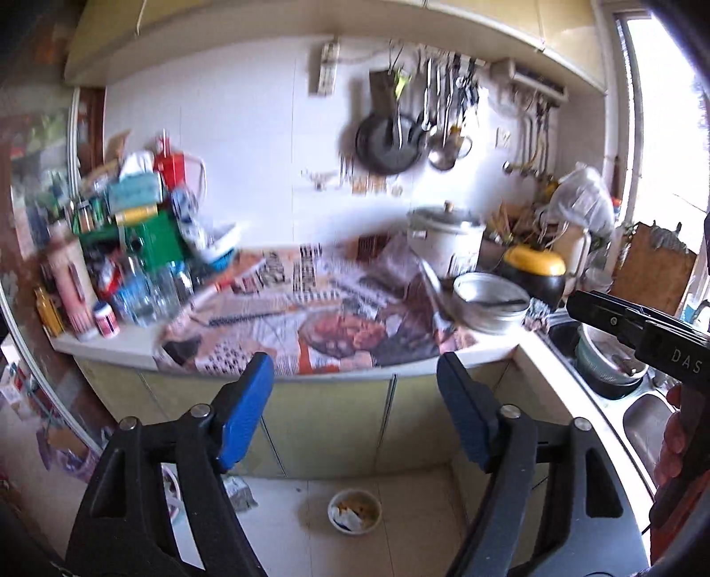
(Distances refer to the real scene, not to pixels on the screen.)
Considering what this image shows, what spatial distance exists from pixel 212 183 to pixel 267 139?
0.825 feet

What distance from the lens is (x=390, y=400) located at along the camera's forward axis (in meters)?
0.627

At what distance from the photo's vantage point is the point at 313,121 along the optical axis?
2.551ft

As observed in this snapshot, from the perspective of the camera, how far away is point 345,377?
557 mm

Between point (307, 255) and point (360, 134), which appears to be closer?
point (360, 134)

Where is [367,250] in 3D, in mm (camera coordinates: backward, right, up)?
(-997, 42, 131)

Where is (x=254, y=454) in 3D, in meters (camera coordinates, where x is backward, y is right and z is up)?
(-0.728, -0.331, -0.553)

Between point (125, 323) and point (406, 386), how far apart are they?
30.30 inches

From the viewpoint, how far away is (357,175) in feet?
2.901

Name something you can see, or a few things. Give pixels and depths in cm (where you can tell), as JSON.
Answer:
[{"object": "wall", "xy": [325, 137], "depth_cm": 80.8}, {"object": "rice cooker", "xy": [444, 240], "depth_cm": 71.5}, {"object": "counter", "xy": [133, 346], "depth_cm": 48.5}, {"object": "small white trash bin", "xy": [355, 511], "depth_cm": 68.9}, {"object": "metal bowl", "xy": [491, 302], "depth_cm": 67.7}, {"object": "sink", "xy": [644, 426]}]

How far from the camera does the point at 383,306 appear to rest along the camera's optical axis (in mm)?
707

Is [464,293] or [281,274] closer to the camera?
[464,293]

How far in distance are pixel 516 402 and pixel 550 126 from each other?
109.5 centimetres

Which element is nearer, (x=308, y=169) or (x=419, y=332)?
(x=419, y=332)

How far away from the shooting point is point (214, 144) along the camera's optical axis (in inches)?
29.82

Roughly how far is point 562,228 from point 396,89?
704 millimetres

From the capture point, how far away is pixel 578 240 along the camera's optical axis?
2.186 ft

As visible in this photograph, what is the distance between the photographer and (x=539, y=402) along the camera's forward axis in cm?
47.4
